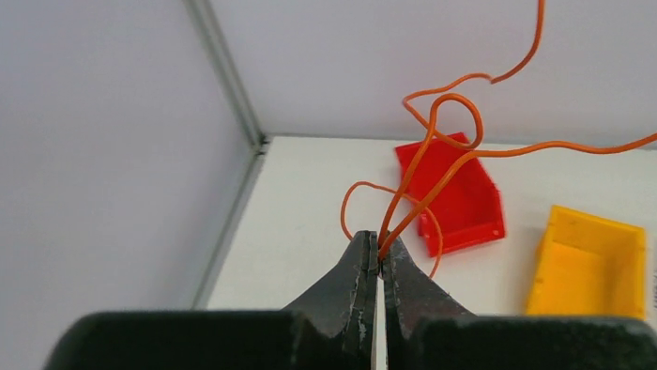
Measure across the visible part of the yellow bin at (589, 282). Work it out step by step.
True span ~ 12.8 cm
Edge pixels: (537, 259), (644, 265)
Apparent span = sqrt((644 - 537)**2 + (265 - 259)**2) = 107 px
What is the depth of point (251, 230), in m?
0.681
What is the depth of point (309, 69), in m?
0.713
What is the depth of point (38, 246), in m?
0.408
